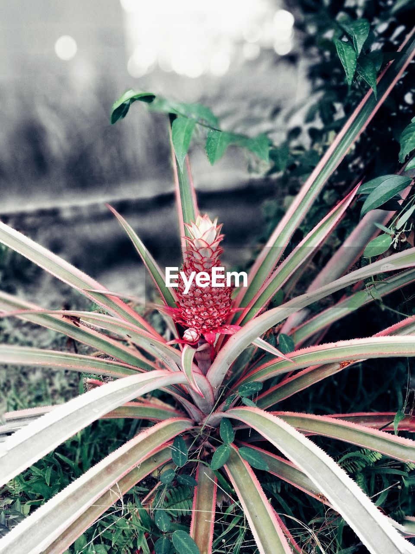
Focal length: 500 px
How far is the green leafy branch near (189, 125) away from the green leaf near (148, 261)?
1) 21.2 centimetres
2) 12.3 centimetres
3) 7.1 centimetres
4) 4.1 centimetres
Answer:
1
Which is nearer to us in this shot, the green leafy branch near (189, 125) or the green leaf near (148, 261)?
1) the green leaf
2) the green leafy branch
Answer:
2
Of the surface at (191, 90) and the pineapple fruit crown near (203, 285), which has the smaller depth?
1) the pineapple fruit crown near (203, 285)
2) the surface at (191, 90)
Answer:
1
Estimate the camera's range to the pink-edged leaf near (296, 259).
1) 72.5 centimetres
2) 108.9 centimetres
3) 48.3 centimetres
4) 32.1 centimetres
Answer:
1
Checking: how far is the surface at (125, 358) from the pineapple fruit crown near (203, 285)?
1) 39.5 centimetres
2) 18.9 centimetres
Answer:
2
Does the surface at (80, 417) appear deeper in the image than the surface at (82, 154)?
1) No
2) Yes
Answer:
1
